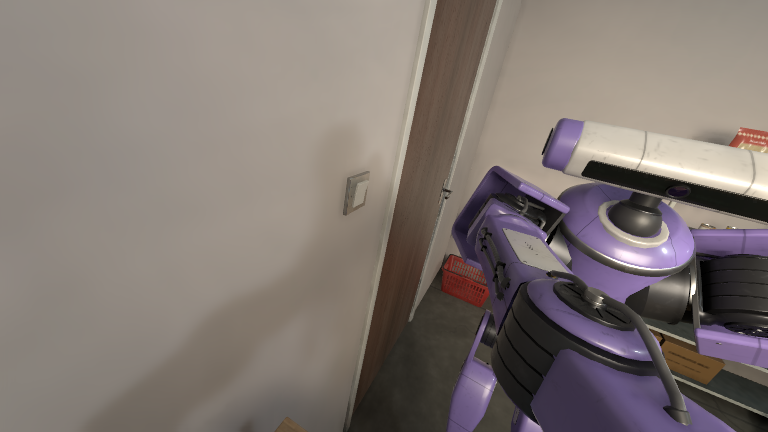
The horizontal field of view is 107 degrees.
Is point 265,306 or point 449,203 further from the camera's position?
point 449,203

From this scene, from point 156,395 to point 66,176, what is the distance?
28.3 centimetres

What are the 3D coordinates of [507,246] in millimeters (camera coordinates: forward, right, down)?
(352, 153, 38)

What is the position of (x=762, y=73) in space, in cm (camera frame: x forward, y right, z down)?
(154.9, 205.9, -77.5)

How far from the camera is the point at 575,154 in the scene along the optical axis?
414 millimetres

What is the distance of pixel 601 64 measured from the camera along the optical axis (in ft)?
5.98

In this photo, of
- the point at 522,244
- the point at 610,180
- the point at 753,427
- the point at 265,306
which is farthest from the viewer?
the point at 753,427

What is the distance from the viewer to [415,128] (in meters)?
0.86

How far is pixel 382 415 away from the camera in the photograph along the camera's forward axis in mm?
1414

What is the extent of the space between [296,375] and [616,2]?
2530 millimetres

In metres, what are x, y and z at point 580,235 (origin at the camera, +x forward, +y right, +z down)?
(0.492, 0.340, 0.034)

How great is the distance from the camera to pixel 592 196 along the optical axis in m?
0.53

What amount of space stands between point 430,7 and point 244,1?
19.74 inches

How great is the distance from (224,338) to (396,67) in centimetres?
60.2

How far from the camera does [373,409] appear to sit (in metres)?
1.43

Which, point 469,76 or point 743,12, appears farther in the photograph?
point 743,12

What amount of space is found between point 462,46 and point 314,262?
0.93 m

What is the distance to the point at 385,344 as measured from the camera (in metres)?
1.54

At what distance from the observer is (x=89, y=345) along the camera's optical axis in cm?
26.2

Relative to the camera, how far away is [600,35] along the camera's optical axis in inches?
70.22

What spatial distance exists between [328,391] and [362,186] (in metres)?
0.72

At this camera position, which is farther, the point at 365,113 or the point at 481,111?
the point at 481,111

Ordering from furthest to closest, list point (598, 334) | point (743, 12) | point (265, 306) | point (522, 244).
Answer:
point (743, 12) > point (265, 306) > point (522, 244) > point (598, 334)
